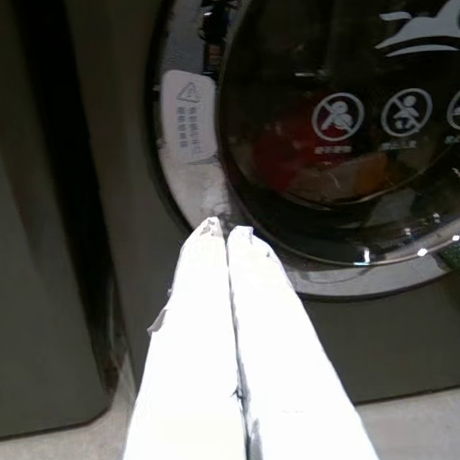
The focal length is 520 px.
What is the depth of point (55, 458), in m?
0.922
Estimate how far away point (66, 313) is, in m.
0.770
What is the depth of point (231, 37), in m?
0.504
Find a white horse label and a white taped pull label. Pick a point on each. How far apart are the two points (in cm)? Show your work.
White horse label: at (426, 27), depth ≈ 51.7 cm
White taped pull label: at (189, 88), depth ≈ 53.0 cm
Offset in the image plane ≈ 24.3 cm
Depth offset = 53.0 - 51.7 = 1.3 cm
Distance = √(offset in the image plane² + depth offset²) = √(24.3² + 1.3²) = 24.3 cm
